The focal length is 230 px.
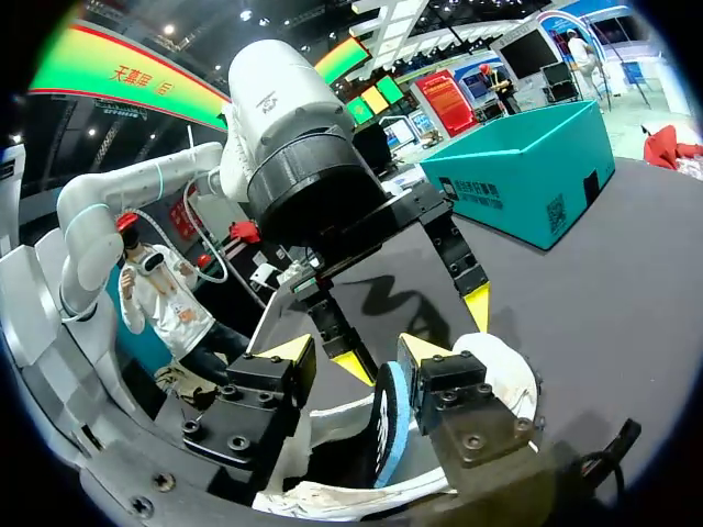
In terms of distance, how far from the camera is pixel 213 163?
0.469 m

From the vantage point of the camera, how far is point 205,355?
3.464ft

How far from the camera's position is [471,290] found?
136mm

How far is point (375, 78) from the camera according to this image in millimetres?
6136

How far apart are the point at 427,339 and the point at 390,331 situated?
0.068 metres

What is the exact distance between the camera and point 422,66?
582.9cm

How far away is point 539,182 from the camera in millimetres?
204

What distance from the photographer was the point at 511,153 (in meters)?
0.208

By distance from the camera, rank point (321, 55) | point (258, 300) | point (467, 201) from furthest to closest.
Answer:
1. point (321, 55)
2. point (258, 300)
3. point (467, 201)

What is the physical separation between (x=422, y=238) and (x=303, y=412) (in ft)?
1.382

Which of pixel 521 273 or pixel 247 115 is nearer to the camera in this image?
pixel 247 115

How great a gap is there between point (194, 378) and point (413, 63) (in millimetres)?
9386

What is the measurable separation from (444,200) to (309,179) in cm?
9.3

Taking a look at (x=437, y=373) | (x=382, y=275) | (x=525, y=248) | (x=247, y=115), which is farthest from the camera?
(x=382, y=275)

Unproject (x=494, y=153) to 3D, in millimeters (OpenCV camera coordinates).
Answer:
(182, -130, 242)

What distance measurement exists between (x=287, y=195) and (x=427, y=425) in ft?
0.360

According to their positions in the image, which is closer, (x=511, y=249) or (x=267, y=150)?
(x=267, y=150)

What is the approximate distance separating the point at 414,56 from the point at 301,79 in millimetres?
8906

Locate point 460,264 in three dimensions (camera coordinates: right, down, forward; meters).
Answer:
(0.070, 0.007, 0.143)

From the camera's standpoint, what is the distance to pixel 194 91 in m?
3.797

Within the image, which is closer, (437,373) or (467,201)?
(437,373)

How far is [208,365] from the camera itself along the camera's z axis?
104.5cm

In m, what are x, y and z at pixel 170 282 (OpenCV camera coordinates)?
(-1.027, 0.165, 1.000)
